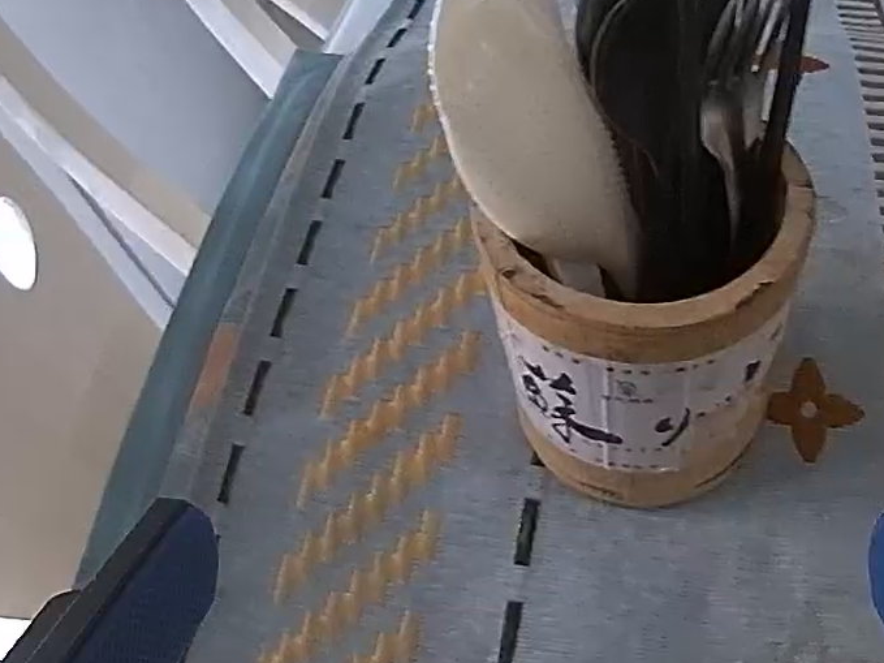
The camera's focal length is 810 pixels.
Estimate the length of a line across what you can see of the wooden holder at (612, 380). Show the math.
Real size ≈ 7.9 cm
Edges: (511, 370), (787, 316)
Size in the image = √((787 − 511)² + (370 − 316)²) = 281 px
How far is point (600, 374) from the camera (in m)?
0.206
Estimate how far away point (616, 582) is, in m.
0.260
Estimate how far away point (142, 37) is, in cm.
101.7
